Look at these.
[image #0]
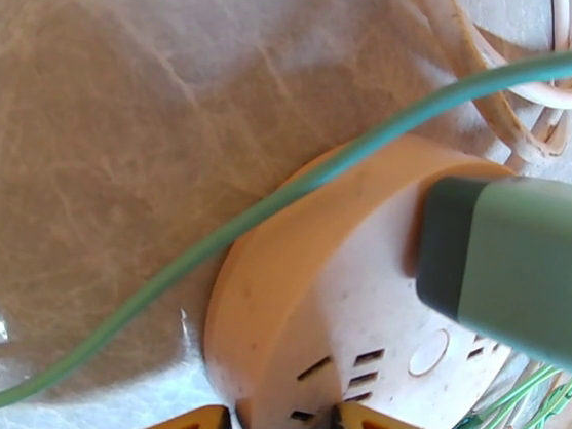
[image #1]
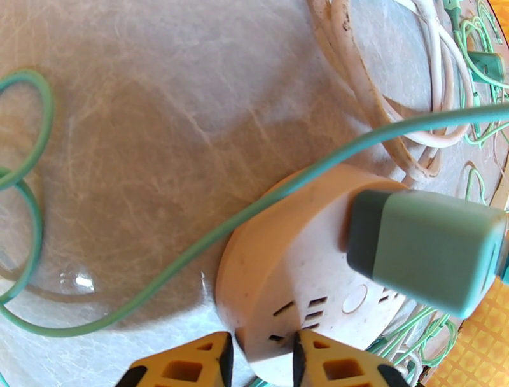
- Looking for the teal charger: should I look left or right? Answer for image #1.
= right
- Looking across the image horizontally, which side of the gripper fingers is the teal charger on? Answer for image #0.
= right
